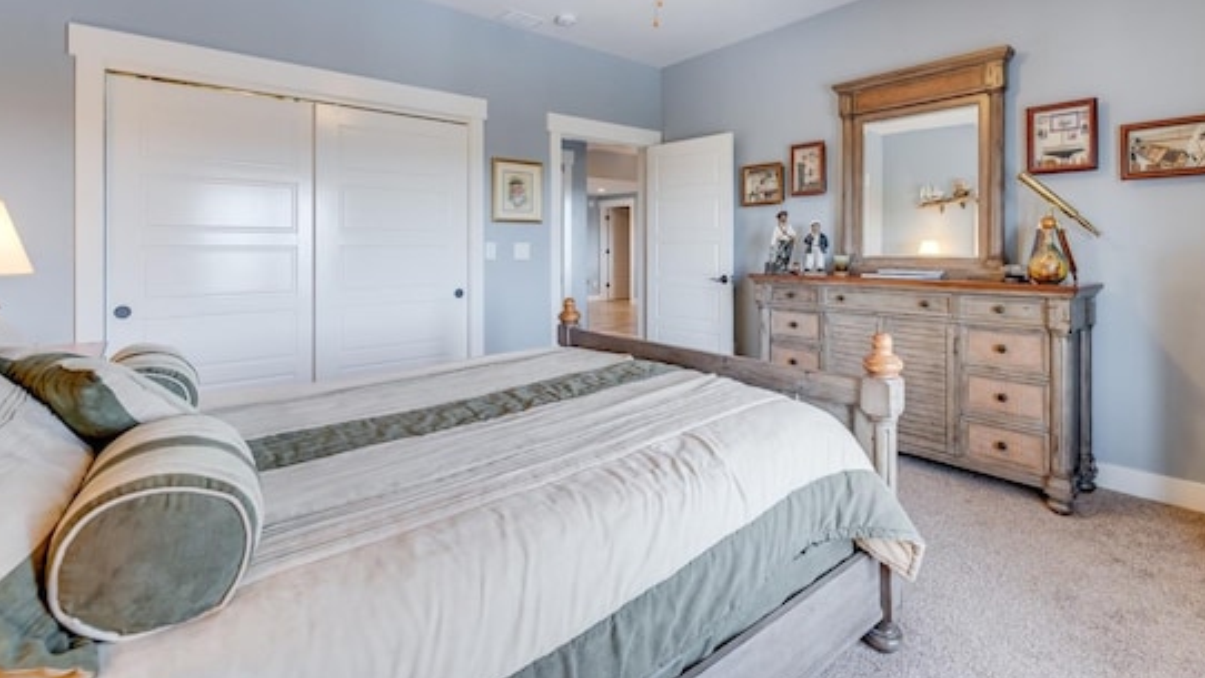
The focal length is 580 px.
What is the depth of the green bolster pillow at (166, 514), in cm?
72.0
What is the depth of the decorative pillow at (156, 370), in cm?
139.6
